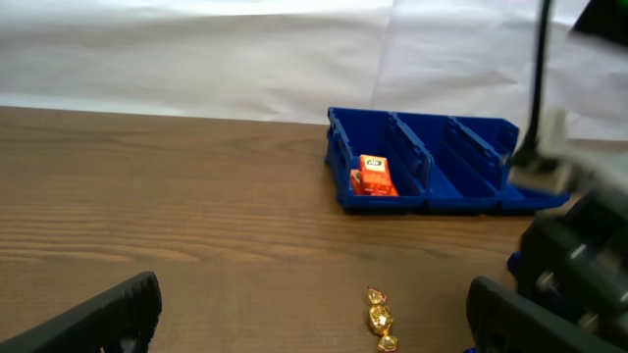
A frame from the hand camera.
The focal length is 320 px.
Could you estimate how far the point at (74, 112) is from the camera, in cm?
roughly 56.4 cm
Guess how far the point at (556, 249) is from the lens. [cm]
roughly 14.8 cm
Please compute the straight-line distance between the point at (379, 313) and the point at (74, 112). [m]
roughly 0.607 m
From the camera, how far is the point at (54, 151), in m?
roughly 0.448 m
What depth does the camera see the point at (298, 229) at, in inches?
roughly 14.3 in
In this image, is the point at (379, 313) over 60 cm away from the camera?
nope
